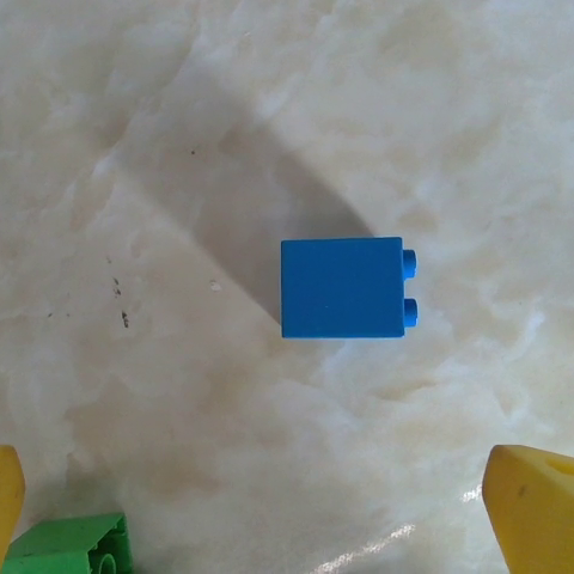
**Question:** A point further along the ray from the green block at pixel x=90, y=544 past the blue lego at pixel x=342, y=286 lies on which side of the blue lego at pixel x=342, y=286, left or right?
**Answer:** right

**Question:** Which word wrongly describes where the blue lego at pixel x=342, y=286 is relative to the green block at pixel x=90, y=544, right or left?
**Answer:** left

